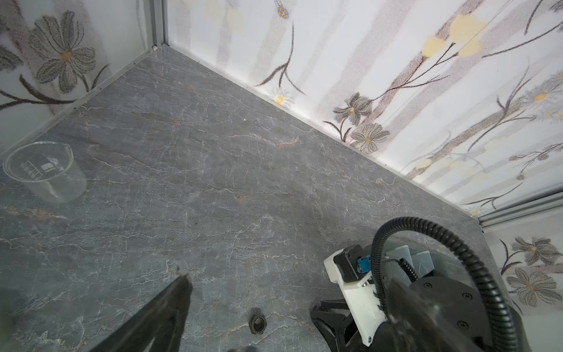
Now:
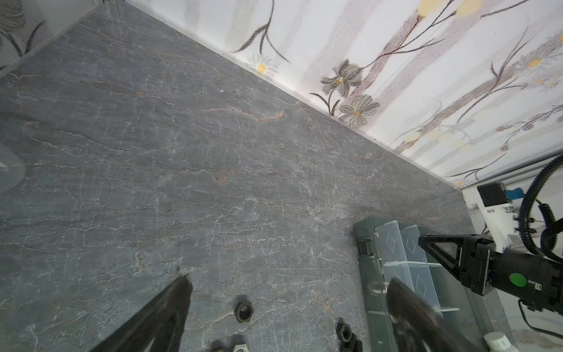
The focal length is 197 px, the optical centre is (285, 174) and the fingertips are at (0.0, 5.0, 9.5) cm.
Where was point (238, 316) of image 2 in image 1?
[252, 328]
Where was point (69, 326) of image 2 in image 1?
[109, 321]
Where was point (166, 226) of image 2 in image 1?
[193, 238]
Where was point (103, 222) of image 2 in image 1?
[141, 231]
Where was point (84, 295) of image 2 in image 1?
[123, 294]
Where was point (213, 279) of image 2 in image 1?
[231, 290]
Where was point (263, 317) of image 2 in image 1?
[275, 331]
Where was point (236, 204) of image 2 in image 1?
[254, 222]
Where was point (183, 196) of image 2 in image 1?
[208, 211]
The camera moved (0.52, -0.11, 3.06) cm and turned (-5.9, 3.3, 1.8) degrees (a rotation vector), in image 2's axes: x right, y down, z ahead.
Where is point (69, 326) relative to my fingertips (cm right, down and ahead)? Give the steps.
Match in image 1: (109, 321)
Lens distortion: small
Without the rotation = (109, 321) rotated by (5.9, -3.3, -1.8) degrees = (106, 303)
Shift in x = 106 - 69 = 37 px
Pixels from centre = 106 - 285 = -179 px
Depth = (focal length * move right - pixels from centre * move ahead) / shift = (197 * 0.52 - (-179) * 3.06) / 37 = (102.44 - (-547.74)) / 37 = 650.18 / 37 = 17.6 cm
Right of the camera: about -19.4 cm
Down from the camera: about 12.7 cm
From the fingertips = (right, down, depth) - fingertips = (-19.4, 12.7, 17.6) - (0.0, 5.0, 9.5) = (-19.4, 7.7, 8.1) cm
Would closing now pinch that exact spot? no
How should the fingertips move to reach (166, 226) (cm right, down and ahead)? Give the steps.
Match in image 1: (193, 238)
Lens distortion: small
Without the rotation = (193, 238) rotated by (5.9, -3.3, -1.8) degrees = (183, 221)
Shift in x = 183 - 166 = 17 px
Pixels from centre = 183 - 285 = -102 px
Depth = (focal length * move right - pixels from centre * move ahead) / shift = (197 * 0.52 - (-102) * 3.06) / 17 = (102.44 - (-312.12)) / 17 = 414.56 / 17 = 24.4 cm
Right of the camera: about -14.8 cm
Down from the camera: about 6.1 cm
From the fingertips = (right, down, depth) - fingertips = (-14.8, 6.1, 24.4) - (0.0, 5.0, 9.5) = (-14.8, 1.1, 14.9) cm
Would closing now pinch that exact spot? no
